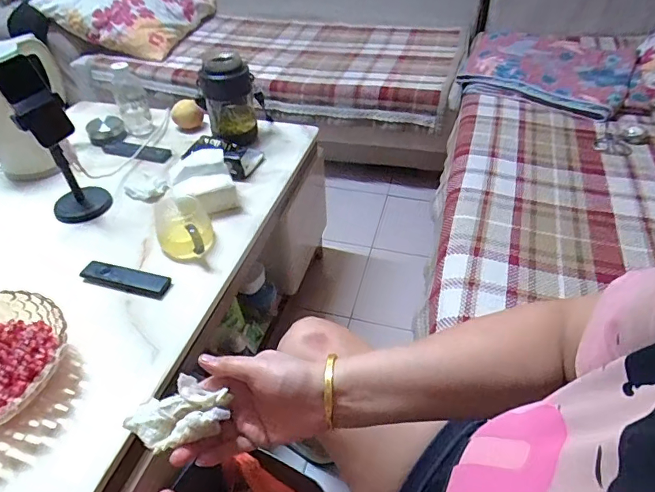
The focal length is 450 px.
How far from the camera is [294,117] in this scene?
1.573 meters

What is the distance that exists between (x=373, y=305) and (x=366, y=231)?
16.14 inches

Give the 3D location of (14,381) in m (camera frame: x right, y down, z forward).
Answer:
(-0.413, 0.178, 0.590)

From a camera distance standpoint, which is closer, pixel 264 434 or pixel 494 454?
pixel 494 454

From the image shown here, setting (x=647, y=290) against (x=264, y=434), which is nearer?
(x=647, y=290)

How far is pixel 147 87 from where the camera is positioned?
1620mm

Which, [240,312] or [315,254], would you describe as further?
[315,254]

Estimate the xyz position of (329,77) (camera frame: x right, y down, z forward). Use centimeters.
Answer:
(0.7, -59.6, 157.4)

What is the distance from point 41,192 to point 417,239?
1279mm

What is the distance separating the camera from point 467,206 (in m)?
1.006

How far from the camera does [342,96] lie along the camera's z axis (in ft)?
4.937

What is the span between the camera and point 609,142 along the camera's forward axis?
1.241 meters

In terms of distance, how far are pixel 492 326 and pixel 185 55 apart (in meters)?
1.761

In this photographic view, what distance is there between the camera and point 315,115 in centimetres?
157.0

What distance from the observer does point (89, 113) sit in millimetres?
1163

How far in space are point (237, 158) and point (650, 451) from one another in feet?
2.891

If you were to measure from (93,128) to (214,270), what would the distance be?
0.613m

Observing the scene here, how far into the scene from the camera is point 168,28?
5.777ft

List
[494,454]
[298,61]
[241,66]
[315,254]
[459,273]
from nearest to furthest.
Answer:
[494,454]
[459,273]
[241,66]
[315,254]
[298,61]

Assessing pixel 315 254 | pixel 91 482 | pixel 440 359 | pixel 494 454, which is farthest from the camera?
pixel 315 254

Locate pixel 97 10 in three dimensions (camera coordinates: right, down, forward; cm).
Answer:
(-84.7, -86.9, 164.6)

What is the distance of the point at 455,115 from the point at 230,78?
2.635ft

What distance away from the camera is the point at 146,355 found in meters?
0.659
